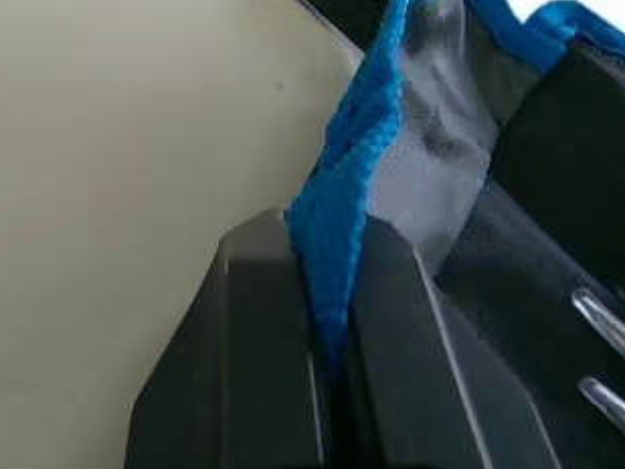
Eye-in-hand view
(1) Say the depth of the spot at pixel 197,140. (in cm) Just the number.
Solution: 13.6
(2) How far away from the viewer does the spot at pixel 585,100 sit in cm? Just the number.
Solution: 18.4
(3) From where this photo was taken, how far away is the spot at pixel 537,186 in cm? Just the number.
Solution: 16.8
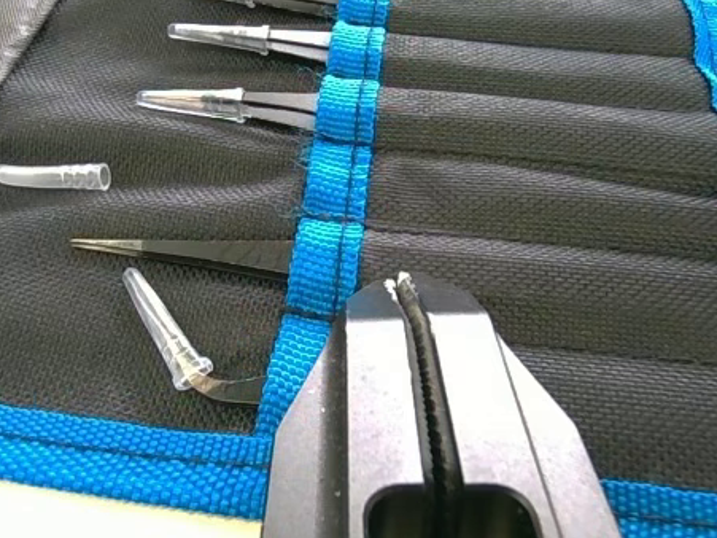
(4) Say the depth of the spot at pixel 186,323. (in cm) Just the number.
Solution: 11.1
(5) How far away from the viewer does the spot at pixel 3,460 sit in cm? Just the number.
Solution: 9.6
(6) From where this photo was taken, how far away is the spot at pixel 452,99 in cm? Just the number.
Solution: 13.5
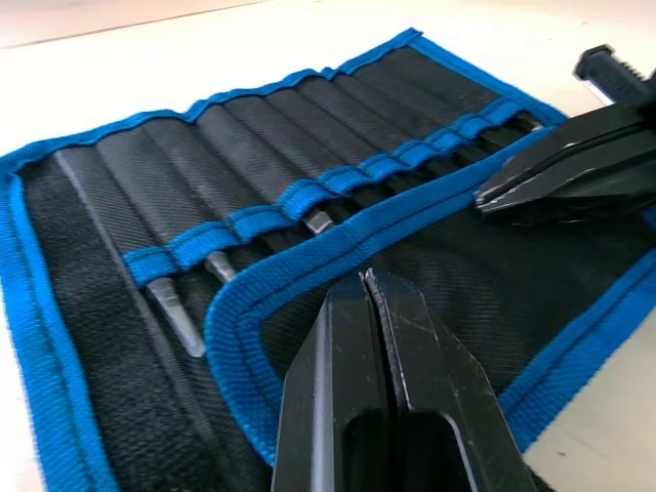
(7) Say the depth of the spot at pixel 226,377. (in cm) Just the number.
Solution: 8.2
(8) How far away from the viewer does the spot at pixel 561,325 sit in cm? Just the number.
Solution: 10.5
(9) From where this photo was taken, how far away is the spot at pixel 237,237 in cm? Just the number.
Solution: 11.3
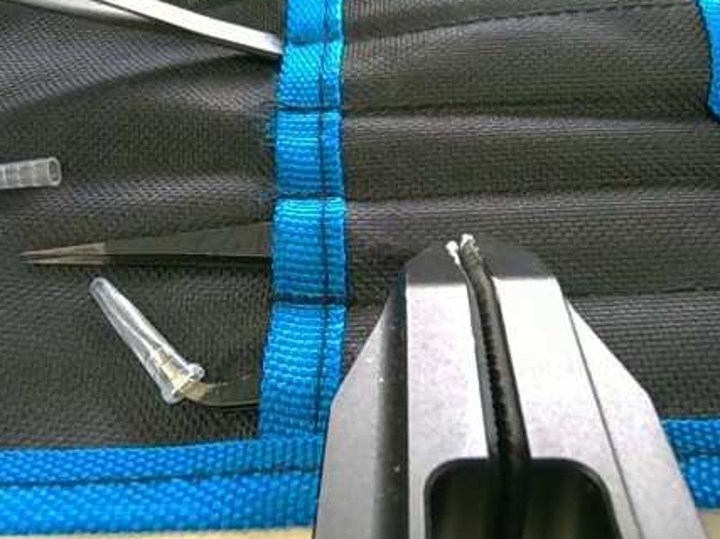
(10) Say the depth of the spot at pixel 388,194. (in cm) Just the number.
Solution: 11.6
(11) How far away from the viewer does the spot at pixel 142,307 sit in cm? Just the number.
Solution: 11.6
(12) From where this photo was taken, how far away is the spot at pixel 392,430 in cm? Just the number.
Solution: 6.1
